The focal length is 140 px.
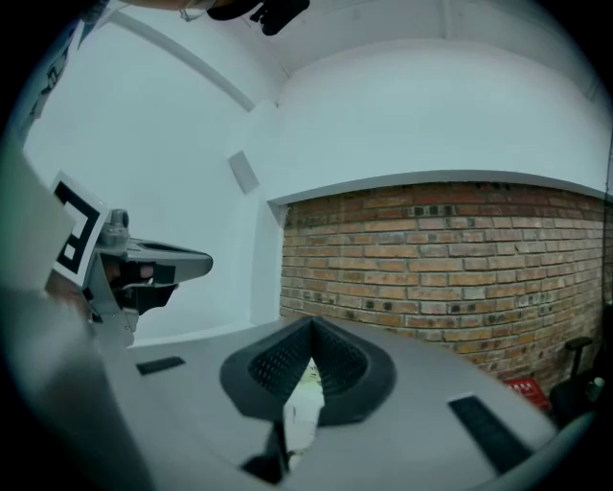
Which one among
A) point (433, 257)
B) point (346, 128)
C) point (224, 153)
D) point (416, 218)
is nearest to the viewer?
point (433, 257)

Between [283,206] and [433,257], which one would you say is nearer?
[433,257]

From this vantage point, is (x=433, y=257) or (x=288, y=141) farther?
(x=288, y=141)

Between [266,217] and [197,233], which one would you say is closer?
[197,233]

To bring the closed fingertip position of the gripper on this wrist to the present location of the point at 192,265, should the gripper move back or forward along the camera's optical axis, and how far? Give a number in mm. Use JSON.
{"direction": "forward", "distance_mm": 32}

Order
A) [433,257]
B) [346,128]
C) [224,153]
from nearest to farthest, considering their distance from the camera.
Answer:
[433,257], [346,128], [224,153]

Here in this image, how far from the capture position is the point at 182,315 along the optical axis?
50.0cm

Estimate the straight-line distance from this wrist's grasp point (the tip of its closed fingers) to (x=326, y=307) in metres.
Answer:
0.649

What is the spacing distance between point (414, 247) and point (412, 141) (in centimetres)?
44.5

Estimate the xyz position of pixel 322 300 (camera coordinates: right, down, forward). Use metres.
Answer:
(0.069, 0.284, 0.709)

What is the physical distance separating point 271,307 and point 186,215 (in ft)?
2.186

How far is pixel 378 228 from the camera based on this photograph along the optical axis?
2.044 ft

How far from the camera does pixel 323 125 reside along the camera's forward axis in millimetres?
657

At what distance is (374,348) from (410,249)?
62.9 cm

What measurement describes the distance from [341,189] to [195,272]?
25.35 inches

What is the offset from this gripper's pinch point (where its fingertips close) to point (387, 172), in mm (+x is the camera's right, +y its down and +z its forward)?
(314, -337, 383)

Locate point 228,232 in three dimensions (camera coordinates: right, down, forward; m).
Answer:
(-0.451, -0.070, 0.751)

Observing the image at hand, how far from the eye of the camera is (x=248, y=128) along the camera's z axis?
72.7cm

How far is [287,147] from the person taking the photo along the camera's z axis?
75.9 cm

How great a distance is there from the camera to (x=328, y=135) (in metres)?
0.634

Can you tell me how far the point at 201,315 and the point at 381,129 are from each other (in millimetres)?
1215

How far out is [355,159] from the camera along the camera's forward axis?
1.824 feet

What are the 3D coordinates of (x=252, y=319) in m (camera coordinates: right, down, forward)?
(-0.294, 0.390, 0.680)

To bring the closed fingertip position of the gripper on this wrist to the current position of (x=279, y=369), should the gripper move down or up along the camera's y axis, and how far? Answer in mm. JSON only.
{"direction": "down", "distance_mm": 17}

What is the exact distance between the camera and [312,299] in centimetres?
73.6

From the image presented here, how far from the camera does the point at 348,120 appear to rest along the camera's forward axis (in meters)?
0.588

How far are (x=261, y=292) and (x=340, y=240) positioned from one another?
0.504m
